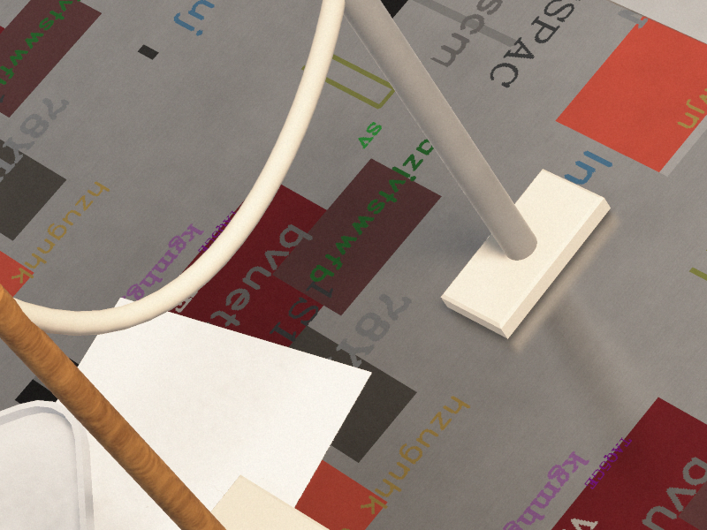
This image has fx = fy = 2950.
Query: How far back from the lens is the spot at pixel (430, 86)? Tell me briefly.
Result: Its depth is about 1.63m.
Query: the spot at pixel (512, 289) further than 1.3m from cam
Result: yes
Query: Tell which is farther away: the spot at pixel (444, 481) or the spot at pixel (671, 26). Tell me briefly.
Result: The more distant is the spot at pixel (671, 26).
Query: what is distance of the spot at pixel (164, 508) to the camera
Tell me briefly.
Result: Maybe 1.62m.
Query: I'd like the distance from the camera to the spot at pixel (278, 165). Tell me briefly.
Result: 1.58m, roughly.
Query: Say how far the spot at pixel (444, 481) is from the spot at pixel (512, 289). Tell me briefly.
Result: 0.12m
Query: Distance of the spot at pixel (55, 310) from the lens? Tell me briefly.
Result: Estimated at 1.51m.
